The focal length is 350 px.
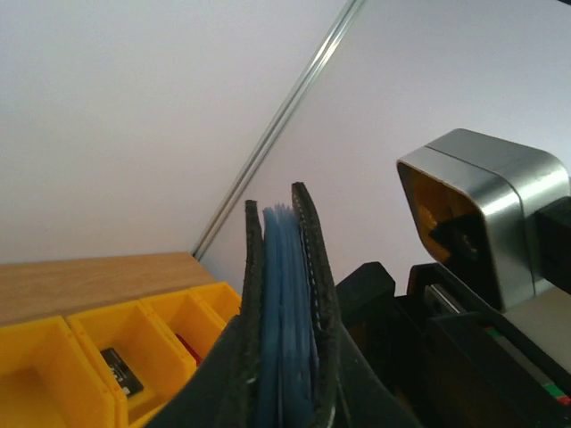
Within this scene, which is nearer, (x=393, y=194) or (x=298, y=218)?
(x=298, y=218)

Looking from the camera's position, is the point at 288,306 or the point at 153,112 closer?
the point at 288,306

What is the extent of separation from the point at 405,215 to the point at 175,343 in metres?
0.532

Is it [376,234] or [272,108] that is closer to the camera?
[376,234]

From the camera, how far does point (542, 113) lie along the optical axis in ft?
2.144

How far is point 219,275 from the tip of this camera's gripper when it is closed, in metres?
0.900

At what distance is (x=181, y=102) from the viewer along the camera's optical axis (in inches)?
25.68

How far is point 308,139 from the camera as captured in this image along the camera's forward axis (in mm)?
872

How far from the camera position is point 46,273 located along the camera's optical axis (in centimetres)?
60.4

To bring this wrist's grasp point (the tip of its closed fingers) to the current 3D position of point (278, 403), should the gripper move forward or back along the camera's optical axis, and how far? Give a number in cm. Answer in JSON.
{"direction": "back", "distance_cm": 3.3}

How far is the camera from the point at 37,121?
48.3 centimetres

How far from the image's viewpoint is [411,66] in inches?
29.91

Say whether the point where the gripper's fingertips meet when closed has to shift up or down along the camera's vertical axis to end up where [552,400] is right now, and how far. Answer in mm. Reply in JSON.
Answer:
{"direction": "down", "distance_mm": 19}

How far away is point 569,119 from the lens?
25.01 inches

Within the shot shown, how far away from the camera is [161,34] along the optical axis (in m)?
0.542

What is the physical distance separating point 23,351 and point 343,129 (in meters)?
0.717

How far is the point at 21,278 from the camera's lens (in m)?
0.565

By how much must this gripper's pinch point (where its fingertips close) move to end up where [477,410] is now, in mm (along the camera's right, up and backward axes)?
(62, -31, -16)

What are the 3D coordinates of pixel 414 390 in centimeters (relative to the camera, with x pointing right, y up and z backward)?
(5.8, -7.9, -15.3)

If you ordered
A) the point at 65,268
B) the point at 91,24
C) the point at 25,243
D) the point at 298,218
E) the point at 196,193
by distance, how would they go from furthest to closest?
1. the point at 196,193
2. the point at 65,268
3. the point at 25,243
4. the point at 91,24
5. the point at 298,218

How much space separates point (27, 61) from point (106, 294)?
40.4 cm

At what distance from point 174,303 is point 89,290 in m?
0.154

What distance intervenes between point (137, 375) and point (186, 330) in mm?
135

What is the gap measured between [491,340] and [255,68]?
72.4 cm

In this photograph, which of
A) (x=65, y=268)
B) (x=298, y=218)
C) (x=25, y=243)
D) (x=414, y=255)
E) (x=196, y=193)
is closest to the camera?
(x=298, y=218)

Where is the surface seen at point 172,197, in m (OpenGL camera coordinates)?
(-0.248, 0.031, -0.787)

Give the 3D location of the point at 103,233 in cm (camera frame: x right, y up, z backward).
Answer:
(-35.9, -4.4, -69.7)
